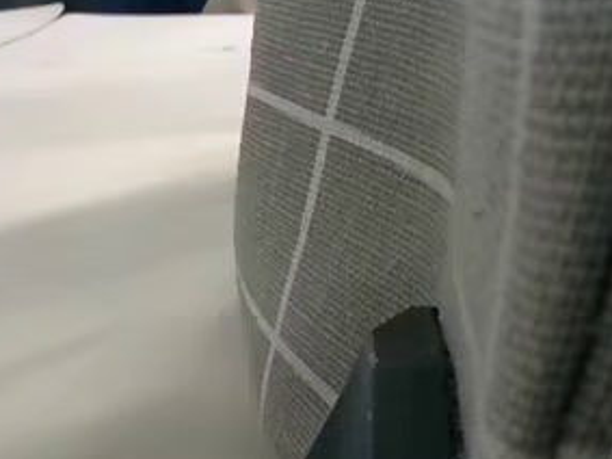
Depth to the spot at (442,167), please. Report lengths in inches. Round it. Looks like 4 in.
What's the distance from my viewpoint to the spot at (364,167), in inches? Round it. Close to 4 in.
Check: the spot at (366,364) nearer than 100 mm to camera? Yes
